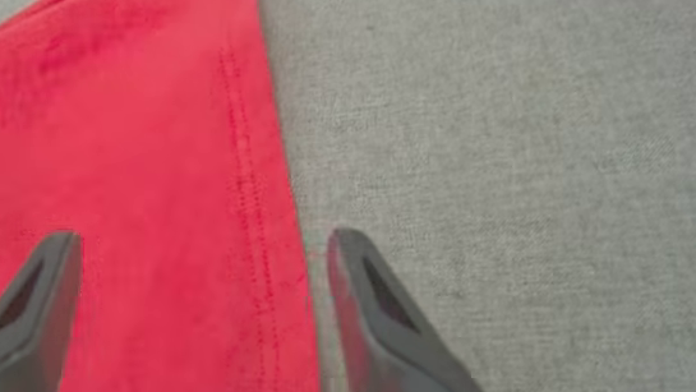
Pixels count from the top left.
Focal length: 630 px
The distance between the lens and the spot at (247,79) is 0.23 metres.
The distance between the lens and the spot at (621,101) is 0.21 metres.
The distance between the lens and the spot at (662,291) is 0.18 metres.
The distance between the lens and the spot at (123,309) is 0.19 metres.
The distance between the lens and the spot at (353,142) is 0.22 metres.
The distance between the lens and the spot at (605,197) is 0.19 metres.
